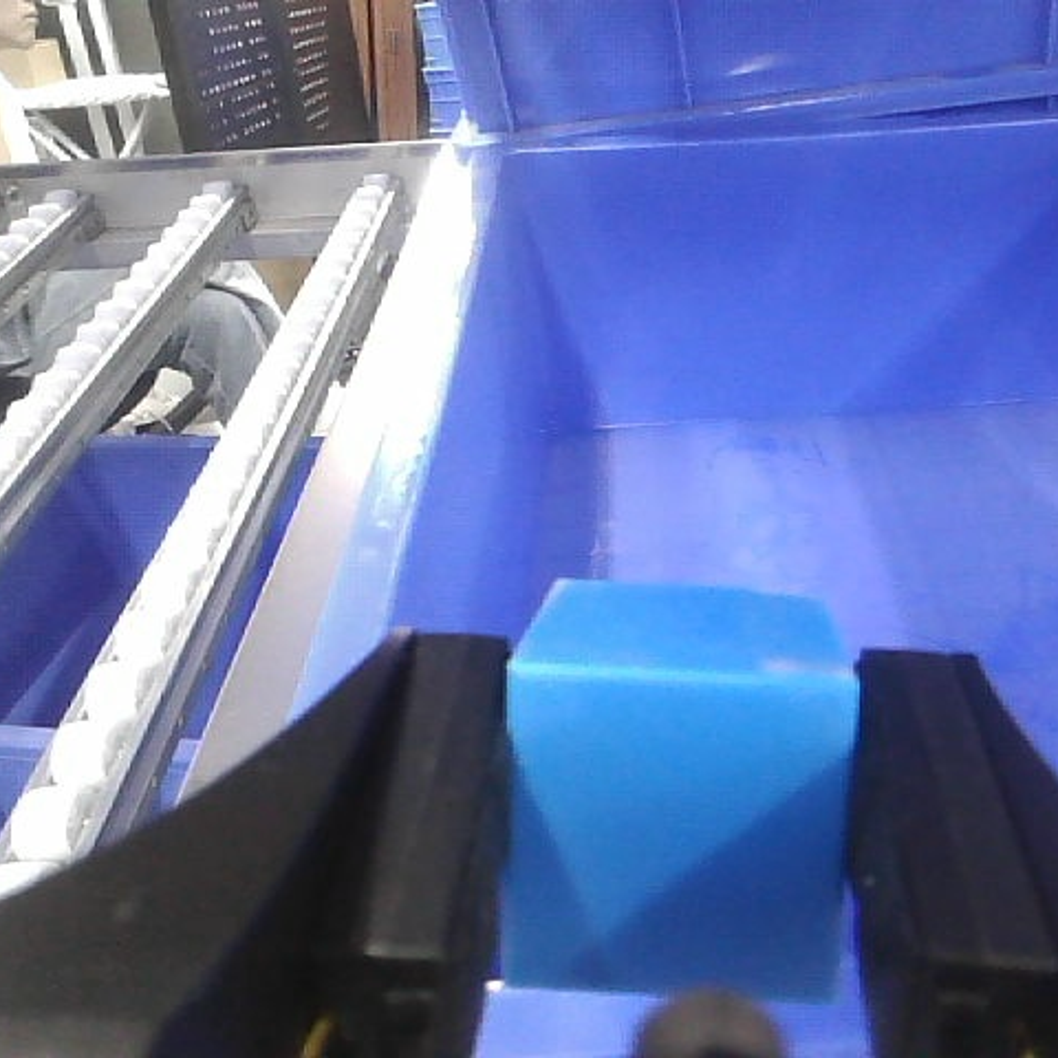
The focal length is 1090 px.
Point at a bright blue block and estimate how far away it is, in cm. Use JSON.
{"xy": [677, 772], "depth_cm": 10.3}
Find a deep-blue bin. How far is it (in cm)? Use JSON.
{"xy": [902, 530], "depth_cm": 55.3}
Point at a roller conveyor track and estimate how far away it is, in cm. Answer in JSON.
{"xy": [221, 488], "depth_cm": 62.6}
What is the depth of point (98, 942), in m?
0.063
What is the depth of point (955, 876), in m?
0.078
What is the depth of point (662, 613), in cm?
11.6
